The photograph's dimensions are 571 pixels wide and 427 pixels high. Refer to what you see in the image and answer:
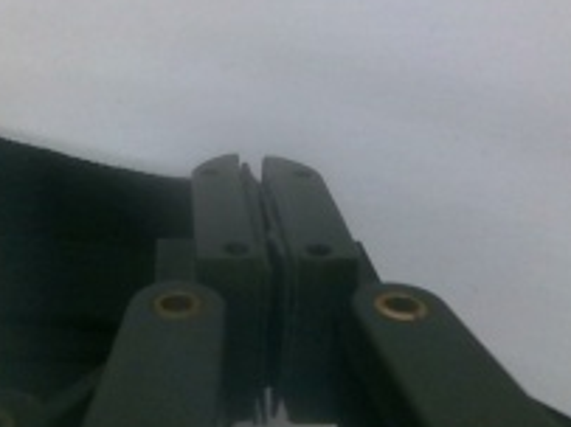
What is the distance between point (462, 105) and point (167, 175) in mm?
85

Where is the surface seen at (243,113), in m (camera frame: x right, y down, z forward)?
(-0.012, -0.028, 0.173)

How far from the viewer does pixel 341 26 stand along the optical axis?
0.625ft

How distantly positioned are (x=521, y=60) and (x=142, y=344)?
0.161 meters

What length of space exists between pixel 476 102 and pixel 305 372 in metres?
0.121

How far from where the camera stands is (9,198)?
6.15 inches

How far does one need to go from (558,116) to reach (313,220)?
117 mm

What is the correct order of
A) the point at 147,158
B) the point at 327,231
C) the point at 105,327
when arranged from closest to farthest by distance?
1. the point at 327,231
2. the point at 105,327
3. the point at 147,158

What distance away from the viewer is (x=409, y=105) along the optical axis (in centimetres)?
17.7

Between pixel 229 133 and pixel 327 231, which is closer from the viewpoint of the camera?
pixel 327 231

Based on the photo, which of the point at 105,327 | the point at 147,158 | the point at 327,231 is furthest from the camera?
the point at 147,158

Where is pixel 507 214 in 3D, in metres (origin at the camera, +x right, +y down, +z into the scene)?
(0.054, 0.000, 0.162)

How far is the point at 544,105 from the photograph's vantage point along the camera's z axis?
18.0cm

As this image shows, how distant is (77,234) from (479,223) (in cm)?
10.2

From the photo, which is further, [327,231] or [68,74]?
[68,74]

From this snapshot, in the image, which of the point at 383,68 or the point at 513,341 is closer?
the point at 513,341

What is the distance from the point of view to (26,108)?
0.169 m

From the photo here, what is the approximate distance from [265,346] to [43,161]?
0.340 feet

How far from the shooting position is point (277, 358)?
0.279ft

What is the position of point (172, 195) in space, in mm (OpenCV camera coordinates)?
(-29, -5, 156)

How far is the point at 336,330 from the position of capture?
8.0 centimetres

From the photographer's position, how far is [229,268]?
0.079 m

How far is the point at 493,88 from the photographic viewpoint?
0.182 meters
